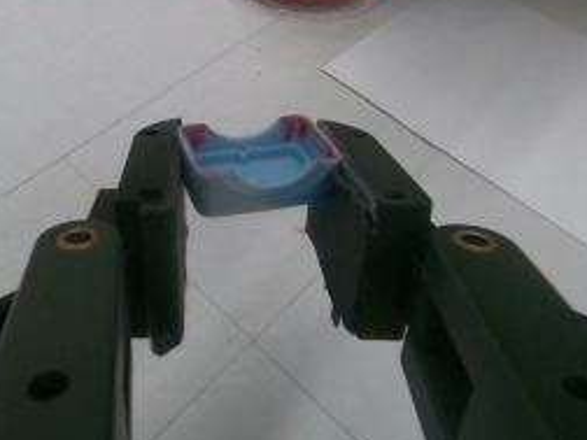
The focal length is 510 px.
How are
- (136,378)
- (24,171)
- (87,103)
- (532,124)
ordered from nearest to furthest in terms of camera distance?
1. (136,378)
2. (24,171)
3. (87,103)
4. (532,124)

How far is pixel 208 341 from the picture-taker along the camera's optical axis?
5.62 inches

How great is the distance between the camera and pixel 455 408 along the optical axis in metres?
0.08

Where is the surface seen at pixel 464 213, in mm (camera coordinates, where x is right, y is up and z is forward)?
(57, 2, 182)

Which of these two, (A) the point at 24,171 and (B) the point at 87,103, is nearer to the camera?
(A) the point at 24,171

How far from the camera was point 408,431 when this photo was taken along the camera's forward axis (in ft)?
0.46

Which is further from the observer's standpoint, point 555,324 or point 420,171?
point 420,171

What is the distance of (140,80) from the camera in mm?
193

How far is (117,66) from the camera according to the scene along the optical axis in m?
0.20

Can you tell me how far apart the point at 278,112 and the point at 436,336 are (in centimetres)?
12.9

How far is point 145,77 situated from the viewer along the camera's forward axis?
19.4 centimetres

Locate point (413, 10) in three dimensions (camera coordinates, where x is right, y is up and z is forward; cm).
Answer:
(5.4, 9.7, 24.2)

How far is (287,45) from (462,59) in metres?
0.07

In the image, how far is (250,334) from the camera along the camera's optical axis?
14.6cm

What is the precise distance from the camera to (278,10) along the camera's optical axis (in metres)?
0.23

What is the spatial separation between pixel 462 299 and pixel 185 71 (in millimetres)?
160

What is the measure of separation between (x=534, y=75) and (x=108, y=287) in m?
0.22

